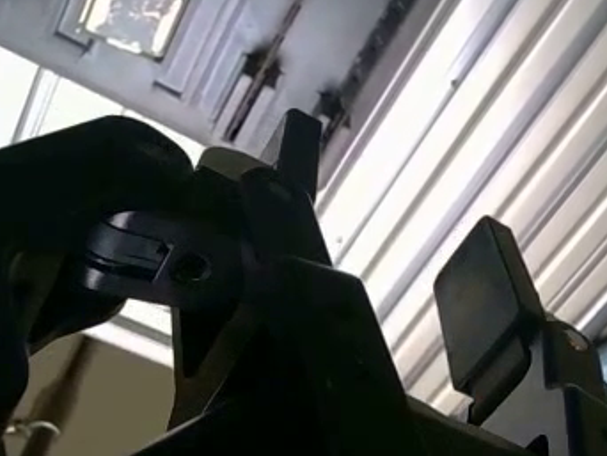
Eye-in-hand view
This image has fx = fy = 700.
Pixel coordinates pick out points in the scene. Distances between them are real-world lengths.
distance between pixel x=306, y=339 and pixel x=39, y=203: 37 millimetres
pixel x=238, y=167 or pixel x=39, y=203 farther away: pixel x=238, y=167
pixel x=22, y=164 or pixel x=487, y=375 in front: pixel x=22, y=164
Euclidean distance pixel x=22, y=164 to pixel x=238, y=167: 39 millimetres
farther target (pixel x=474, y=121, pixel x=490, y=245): pixel x=474, y=121
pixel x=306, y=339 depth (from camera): 82 millimetres
